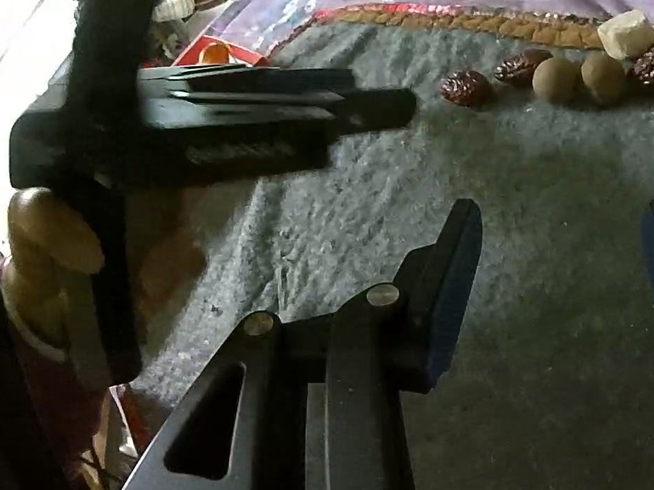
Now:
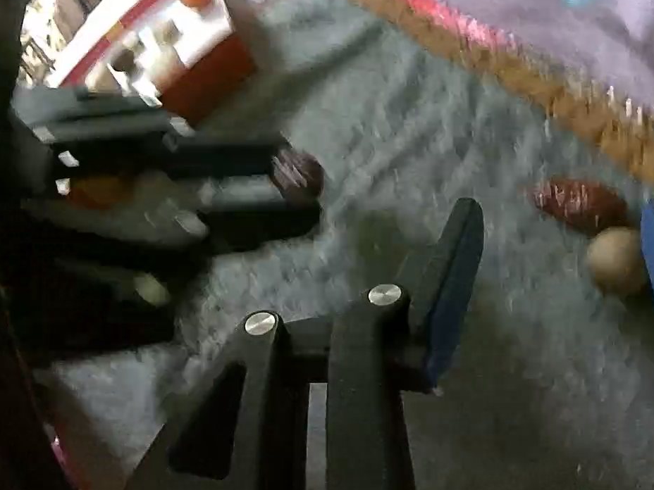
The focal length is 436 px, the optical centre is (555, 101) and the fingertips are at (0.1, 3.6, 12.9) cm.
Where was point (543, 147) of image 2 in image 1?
[498, 52]
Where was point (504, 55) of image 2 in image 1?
[463, 16]
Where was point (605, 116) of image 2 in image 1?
[533, 25]
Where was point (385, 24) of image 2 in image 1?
[378, 27]
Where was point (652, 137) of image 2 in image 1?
[565, 25]
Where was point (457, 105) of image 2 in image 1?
[439, 51]
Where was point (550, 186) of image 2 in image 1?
[504, 65]
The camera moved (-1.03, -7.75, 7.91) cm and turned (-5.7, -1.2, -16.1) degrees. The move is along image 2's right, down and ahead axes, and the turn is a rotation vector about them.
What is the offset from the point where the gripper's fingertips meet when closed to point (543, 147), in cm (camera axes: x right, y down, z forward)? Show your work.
Same point in image 1: (498, 52)
Lens distortion: small
Without the rotation = (498, 52) rotated by (5.7, 1.2, 16.1) degrees = (528, -5)
Shift in y = -5 - 147 = -152 px
Pixels from centre = -5 - 101 = -106 px
Depth = (focal length × move down - pixels from centre × move ahead) / shift = (436 × (-7.75) - (-106) × 7.91) / (-152) = (-3379 - (-838.46)) / (-152) = -2540.54 / (-152) = 16.7 cm
Right of the camera = (x - centre x) × depth / focal length = (543 - 555) × 16.7 / 436 = -0.5 cm
Down from the camera = (y - centre y) × depth / focal length = (147 - 101) × 16.7 / 436 = 1.8 cm
Offset = (right, down, depth) - fingertips = (-0.5, 1.8, 16.7) - (0.1, 3.6, 12.9) = (-0.6, -1.8, 3.8) cm
Between the fingers? no
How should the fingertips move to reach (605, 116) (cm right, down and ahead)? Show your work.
Same point in image 1: (533, 25)
Lens distortion: small
Without the rotation = (533, 25) rotated by (5.7, 1.2, 16.1) degrees = (570, -22)
Shift in y = -22 - 116 = -138 px
Pixels from centre = -22 - 101 = -123 px
Depth = (focal length × move down - pixels from centre × move ahead) / shift = (436 × (-7.75) - (-123) × 7.91) / (-138) = (-3379 - (-972.93)) / (-138) = -2406.07 / (-138) = 17.4 cm
Right of the camera = (x - centre x) × depth / focal length = (605 - 555) × 17.4 / 436 = 2.0 cm
Down from the camera = (y - centre y) × depth / focal length = (116 - 101) × 17.4 / 436 = 0.6 cm
Offset = (right, down, depth) - fingertips = (2.0, 0.6, 17.4) - (0.1, 3.6, 12.9) = (1.9, -3.0, 4.5) cm
Between the fingers? no
